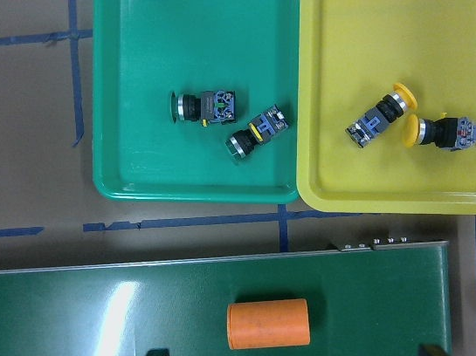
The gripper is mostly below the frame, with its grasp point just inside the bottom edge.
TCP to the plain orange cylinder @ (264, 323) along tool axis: 24.2 centimeters
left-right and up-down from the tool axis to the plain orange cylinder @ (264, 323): left: 1.0 centimeters; down: 8.5 centimeters
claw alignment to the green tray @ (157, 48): left: 13.9 centimeters; up: 21.5 centimeters
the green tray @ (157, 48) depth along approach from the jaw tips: 35.7 centimeters
